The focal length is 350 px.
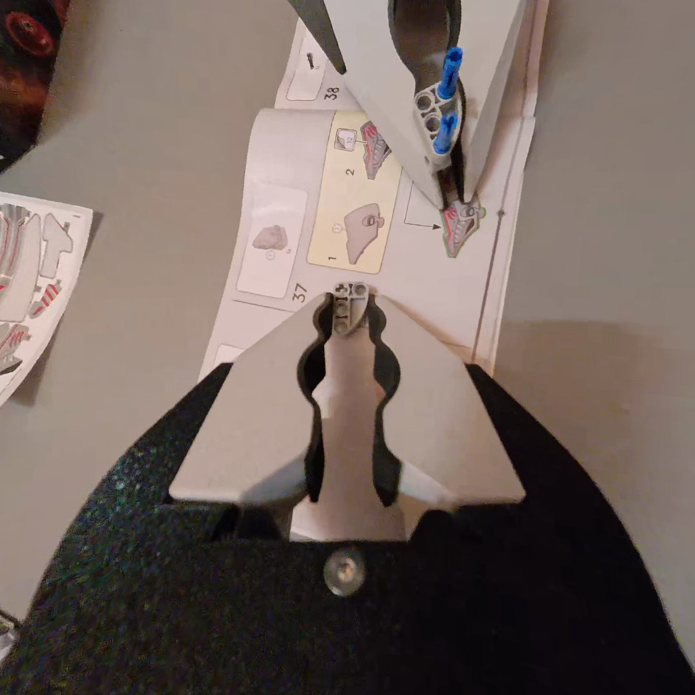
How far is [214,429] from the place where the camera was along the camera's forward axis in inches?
3.05

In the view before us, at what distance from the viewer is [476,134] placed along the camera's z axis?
0.417 feet

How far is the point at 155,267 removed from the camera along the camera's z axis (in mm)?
183

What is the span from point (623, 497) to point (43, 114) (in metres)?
0.370

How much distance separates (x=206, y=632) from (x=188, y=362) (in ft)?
0.467

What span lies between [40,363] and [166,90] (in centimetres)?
17.2

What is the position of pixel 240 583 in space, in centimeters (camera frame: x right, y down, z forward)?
(-1.5, 3.3, 5.0)

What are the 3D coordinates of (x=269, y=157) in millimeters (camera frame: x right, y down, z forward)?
(-39, -96, 170)

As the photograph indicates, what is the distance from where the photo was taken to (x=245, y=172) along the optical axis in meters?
0.181

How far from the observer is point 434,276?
152mm

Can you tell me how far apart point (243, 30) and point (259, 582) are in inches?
10.42

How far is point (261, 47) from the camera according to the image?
7.44 inches

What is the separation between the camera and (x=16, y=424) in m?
0.186

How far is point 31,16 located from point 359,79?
24.2 centimetres

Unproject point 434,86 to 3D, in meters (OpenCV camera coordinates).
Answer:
(0.030, -0.091, 0.116)

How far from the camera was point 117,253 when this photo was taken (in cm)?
18.9

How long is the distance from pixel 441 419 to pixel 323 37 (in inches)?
5.22

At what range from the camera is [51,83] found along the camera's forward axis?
8.60 inches
